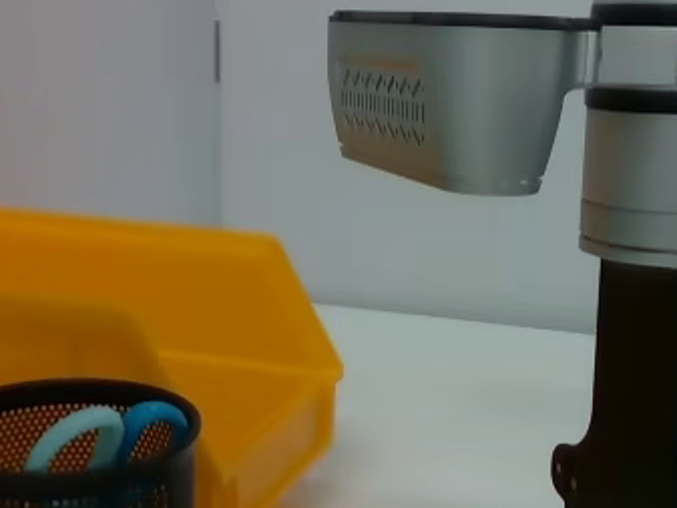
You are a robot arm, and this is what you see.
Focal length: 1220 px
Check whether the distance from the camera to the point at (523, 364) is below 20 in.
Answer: No.
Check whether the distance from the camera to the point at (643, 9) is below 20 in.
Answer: Yes.
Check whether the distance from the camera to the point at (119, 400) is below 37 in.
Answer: Yes.
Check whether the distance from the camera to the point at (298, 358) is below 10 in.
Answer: No.
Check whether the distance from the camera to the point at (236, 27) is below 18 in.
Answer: No.
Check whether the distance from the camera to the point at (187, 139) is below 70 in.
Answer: Yes.
